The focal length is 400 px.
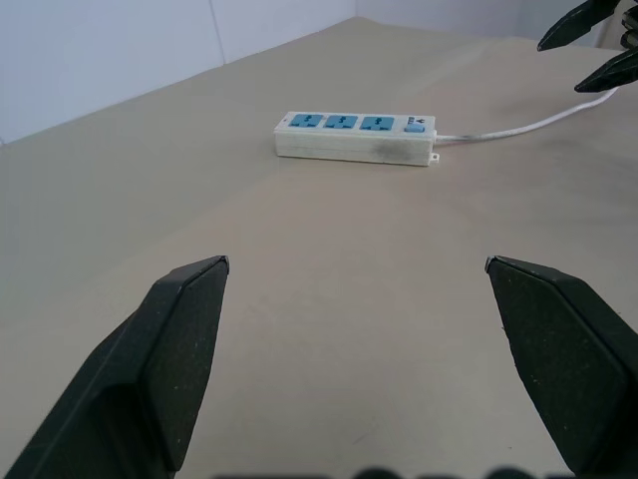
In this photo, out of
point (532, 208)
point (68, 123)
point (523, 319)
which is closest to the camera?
point (523, 319)

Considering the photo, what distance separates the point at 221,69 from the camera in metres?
0.740

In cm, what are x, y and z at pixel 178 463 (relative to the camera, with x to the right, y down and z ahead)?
(-2.5, 4.0, 7.0)

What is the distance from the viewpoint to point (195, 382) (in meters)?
0.078

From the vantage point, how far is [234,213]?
1.235 ft

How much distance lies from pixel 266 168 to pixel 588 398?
396 mm

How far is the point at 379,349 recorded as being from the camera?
24.6 cm

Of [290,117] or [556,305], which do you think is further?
[290,117]

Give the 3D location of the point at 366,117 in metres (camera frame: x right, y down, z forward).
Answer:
(0.053, -0.137, 0.436)

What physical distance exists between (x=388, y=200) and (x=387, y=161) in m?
0.064

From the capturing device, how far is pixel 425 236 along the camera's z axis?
326 millimetres

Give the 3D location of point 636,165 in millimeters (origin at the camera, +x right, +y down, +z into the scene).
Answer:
(305, -73, 373)

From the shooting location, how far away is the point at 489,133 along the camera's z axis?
1.432 ft

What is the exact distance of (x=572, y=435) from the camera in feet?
0.228

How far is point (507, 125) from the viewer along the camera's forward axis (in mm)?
455

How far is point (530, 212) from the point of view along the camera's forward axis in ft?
1.106

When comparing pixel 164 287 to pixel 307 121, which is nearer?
pixel 164 287

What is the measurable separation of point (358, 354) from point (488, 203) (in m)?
0.196

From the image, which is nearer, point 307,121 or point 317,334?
point 317,334

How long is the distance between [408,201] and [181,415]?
0.321 m

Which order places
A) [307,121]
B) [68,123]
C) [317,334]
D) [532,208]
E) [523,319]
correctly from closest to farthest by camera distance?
1. [523,319]
2. [317,334]
3. [532,208]
4. [307,121]
5. [68,123]

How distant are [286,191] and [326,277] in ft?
0.427

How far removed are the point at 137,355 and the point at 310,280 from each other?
0.240 m
